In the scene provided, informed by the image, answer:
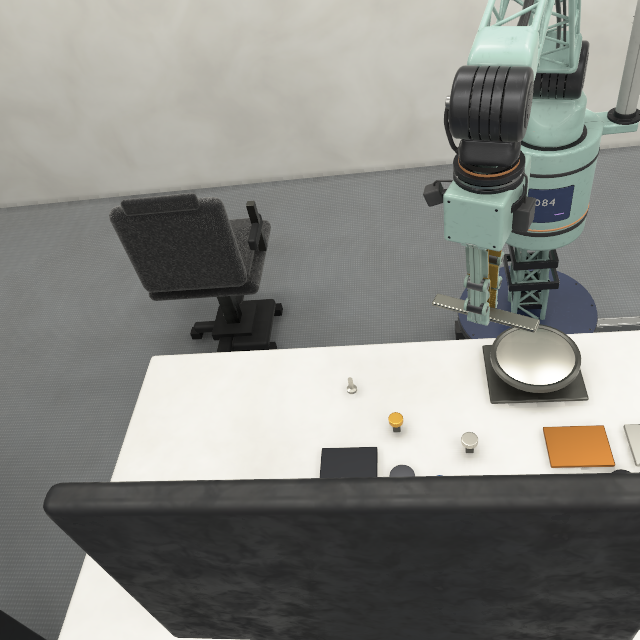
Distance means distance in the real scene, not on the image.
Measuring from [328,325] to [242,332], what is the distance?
383 millimetres

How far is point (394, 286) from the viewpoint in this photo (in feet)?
9.290

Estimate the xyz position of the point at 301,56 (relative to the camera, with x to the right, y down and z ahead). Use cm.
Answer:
(-9.2, -131.1, 304.7)

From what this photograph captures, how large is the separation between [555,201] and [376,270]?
125.3cm

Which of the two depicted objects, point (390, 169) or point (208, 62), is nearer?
point (208, 62)

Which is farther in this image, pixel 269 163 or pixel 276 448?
pixel 269 163

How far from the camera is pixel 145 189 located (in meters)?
3.702

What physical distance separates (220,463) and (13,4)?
8.859ft

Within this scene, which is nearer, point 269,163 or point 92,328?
point 92,328

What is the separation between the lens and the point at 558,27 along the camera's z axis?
1332 millimetres

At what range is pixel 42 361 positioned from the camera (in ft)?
9.386

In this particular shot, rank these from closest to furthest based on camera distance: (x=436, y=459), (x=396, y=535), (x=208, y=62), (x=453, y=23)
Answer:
(x=396, y=535)
(x=436, y=459)
(x=453, y=23)
(x=208, y=62)

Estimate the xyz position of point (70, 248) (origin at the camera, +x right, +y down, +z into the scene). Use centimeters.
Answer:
(-140.8, -40.3, 345.6)

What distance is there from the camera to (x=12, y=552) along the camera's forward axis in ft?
7.235

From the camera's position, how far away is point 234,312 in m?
2.637

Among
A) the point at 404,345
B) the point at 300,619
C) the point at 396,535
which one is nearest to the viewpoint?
the point at 396,535

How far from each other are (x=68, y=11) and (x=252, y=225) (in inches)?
64.63

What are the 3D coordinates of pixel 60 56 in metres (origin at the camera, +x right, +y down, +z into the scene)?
(-1.327, -1.347, 3.131)

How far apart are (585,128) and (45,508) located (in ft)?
5.347

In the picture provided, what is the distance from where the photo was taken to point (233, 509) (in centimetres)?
64.0

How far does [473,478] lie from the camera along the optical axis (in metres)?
0.616

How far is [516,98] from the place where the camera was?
0.678 metres

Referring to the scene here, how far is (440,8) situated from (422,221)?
0.984 meters
